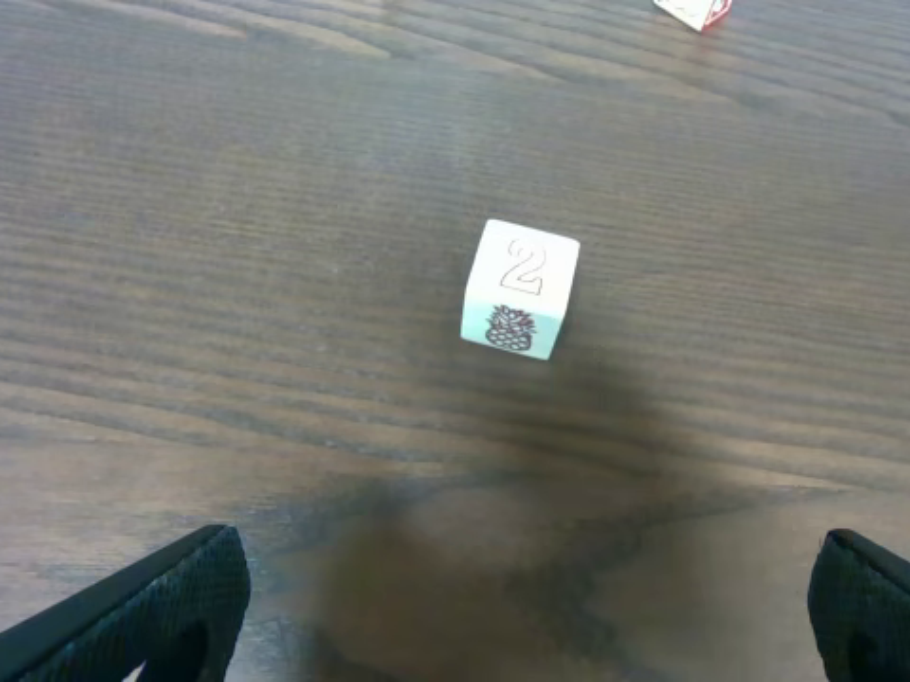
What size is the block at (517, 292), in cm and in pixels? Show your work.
Real size ≈ 4.0 cm
Endpoints: (503, 350), (534, 231)
Size in pixels = √((534 − 503)² + (350 − 231)²) = 123 px
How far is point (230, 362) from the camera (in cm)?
19.1
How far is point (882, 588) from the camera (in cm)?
7.7
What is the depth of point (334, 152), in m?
0.237
